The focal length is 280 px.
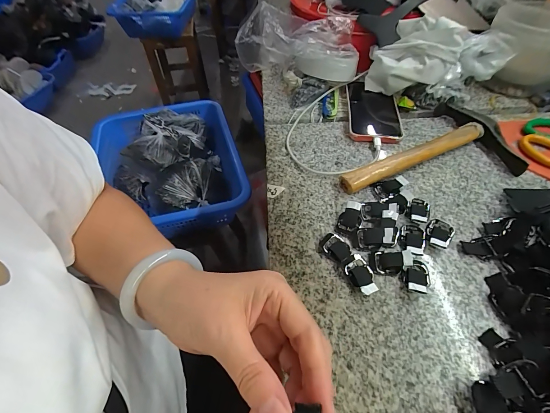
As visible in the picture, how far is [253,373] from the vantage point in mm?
150

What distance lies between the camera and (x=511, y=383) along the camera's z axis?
0.686ft

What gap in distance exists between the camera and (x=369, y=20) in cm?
46.4

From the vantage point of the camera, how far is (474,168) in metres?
0.37

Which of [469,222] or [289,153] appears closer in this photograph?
[469,222]

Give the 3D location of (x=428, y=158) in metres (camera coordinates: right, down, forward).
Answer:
(0.197, -0.062, 0.364)

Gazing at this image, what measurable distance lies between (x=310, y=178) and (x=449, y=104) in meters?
0.25

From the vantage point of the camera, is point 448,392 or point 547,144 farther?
point 547,144

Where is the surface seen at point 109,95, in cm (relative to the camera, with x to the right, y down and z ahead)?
(-119.8, -80.6, 206.5)

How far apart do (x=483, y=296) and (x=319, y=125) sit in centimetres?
29.6

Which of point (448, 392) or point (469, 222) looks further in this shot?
point (469, 222)

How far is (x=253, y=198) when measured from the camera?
0.85m

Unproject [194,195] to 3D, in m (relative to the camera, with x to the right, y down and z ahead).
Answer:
(-0.181, -0.026, 0.642)

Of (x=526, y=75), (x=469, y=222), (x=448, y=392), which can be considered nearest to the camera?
(x=448, y=392)

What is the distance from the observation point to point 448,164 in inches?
14.62

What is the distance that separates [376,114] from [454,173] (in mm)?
175

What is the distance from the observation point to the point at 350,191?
0.34 m

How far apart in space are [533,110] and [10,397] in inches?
26.16

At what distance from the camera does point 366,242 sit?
0.974 feet

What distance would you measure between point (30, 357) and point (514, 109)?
25.09 inches

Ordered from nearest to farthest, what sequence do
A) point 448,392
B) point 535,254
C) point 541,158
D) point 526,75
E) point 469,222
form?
1. point 448,392
2. point 535,254
3. point 469,222
4. point 541,158
5. point 526,75

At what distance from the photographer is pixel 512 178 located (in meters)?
0.35

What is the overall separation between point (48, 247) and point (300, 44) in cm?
39.3
